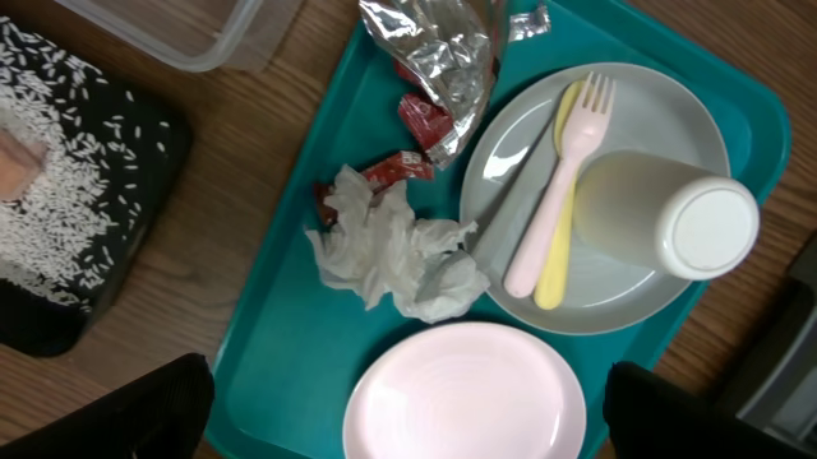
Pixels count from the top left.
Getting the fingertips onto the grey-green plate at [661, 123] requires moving 17.3 cm right, 1.4 cm up and 21.5 cm forward.
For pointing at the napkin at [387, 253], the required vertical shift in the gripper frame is down.
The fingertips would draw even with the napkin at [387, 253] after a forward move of 14.6 cm.
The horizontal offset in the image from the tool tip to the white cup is 13.5 cm right.
